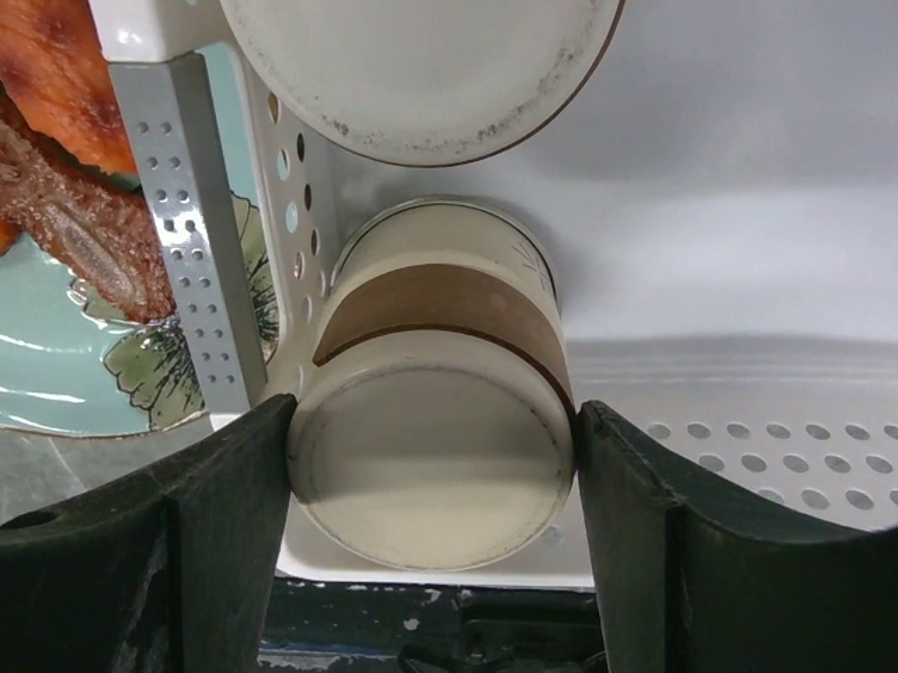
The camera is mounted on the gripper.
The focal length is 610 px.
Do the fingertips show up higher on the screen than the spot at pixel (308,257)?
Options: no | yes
no
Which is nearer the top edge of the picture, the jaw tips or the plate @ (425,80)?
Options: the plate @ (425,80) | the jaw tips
the plate @ (425,80)
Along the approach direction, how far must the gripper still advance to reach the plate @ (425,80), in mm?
15 millimeters.
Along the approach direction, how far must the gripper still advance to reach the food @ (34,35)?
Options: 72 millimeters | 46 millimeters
72 millimeters
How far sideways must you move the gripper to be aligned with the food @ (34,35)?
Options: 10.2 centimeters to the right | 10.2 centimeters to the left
10.2 centimeters to the left
